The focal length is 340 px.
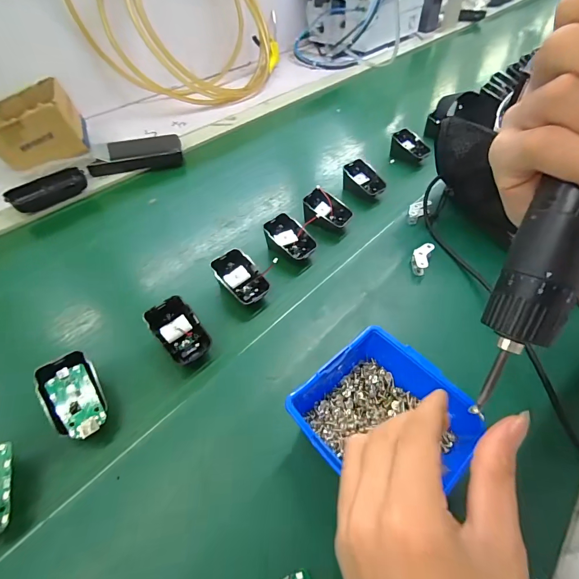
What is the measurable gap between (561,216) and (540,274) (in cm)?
2.7

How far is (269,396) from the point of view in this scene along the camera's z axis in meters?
0.318

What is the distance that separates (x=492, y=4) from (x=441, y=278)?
165.0 cm

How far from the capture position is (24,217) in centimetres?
51.1

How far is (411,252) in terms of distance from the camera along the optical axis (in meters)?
0.451

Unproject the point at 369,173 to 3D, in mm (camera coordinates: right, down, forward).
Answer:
(129, -186, 550)

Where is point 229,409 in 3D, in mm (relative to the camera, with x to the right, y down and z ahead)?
(-54, 108, 307)

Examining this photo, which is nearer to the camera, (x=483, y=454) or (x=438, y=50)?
(x=483, y=454)

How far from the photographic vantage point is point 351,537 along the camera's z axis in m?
0.150

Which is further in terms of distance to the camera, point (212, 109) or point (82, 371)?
point (212, 109)

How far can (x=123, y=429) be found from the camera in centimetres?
30.6

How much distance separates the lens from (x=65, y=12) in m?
0.661

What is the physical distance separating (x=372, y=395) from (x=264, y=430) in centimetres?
10.1

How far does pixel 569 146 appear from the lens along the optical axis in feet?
0.478

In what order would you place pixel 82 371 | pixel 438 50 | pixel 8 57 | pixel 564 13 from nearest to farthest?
pixel 564 13 → pixel 82 371 → pixel 8 57 → pixel 438 50

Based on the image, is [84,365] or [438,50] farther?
[438,50]

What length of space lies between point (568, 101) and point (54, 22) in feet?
2.874

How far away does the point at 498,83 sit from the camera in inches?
30.80

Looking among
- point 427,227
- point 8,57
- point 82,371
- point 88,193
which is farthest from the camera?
point 8,57

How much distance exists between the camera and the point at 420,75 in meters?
1.144

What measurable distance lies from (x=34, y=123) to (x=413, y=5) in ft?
3.644

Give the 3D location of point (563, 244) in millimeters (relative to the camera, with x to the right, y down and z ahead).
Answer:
(125, -20, 155)

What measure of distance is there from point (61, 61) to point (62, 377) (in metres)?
0.713
